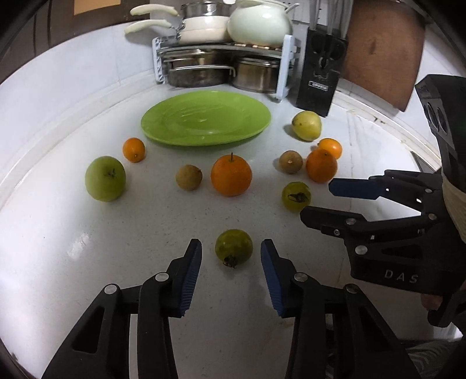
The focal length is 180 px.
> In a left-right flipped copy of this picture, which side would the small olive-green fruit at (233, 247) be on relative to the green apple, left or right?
left
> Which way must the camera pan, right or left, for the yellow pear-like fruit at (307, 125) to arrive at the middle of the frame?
right
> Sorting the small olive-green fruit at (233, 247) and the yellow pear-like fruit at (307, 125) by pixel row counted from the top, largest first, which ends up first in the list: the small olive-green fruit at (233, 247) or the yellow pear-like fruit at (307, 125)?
the small olive-green fruit
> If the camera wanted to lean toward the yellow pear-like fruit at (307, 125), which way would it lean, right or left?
right
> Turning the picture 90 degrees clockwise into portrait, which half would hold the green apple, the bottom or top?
top
